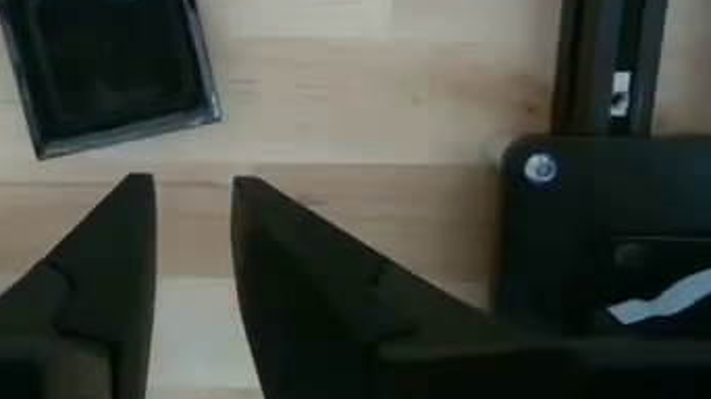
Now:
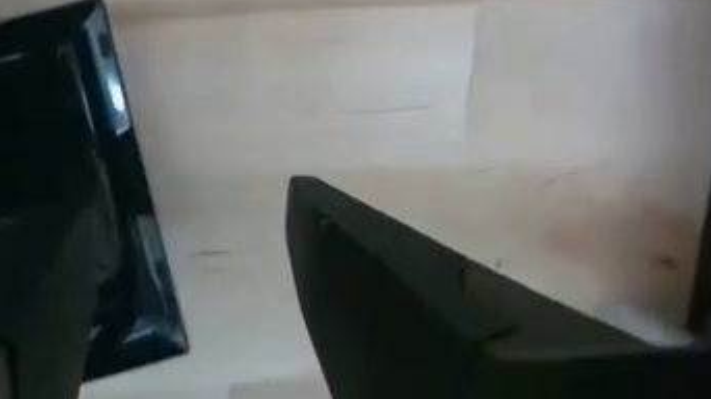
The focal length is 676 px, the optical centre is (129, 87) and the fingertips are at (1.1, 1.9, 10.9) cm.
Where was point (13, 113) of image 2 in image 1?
out of view
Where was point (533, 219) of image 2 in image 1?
[437, 75]
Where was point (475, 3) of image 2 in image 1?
out of view
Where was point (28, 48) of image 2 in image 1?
out of view
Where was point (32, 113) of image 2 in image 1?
out of view
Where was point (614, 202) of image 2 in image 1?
[492, 67]
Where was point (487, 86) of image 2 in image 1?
out of view
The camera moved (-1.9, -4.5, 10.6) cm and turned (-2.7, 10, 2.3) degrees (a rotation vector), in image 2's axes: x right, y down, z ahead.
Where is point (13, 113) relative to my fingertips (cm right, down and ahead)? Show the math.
Same point in image 1: out of view, so can't triangulate
Depth by eye ≈ 11.3 cm
Right of the camera = (x - centre x) * depth / focal length = (13 - 129) * 11.3 / 676 = -1.9 cm
Down from the camera = (y - centre y) * depth / focal length = (113 - 87) * 11.3 / 676 = 0.4 cm
From the fingertips = (right, down, depth) - fingertips = (-1.9, 0.4, 11.3) - (1.1, 1.9, 10.9) = (-3.0, -1.5, 0.4) cm
Would closing now pinch that exact spot? maybe
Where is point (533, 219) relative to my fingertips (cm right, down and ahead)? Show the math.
Same point in image 1: (437, 75)
Lens distortion: small
Without the rotation = (437, 75) rotated by (2.7, -10, -2.3) degrees = (303, 35)
Parallax in x = 303 - 533 = -230 px
Pixels from centre = 303 - 129 = 174 px
Depth = (focal length * move right - pixels from centre * move ahead) / parallax = (676 * (-1.9) - 174 * 10.6) / (-230) = (-1284.4 - 1844.4) / (-230) = -3128.8 / (-230) = 13.6 cm
Right of the camera = (x - centre x) * depth / focal length = (533 - 129) * 13.6 / 676 = 8.1 cm
Down from the camera = (y - centre y) * depth / focal length = (219 - 87) * 13.6 / 676 = 2.7 cm
From the fingertips = (right, down, depth) - fingertips = (8.1, 2.7, 13.6) - (1.1, 1.9, 10.9) = (7.0, 0.8, 2.7) cm
Would closing now pinch that exact spot? no
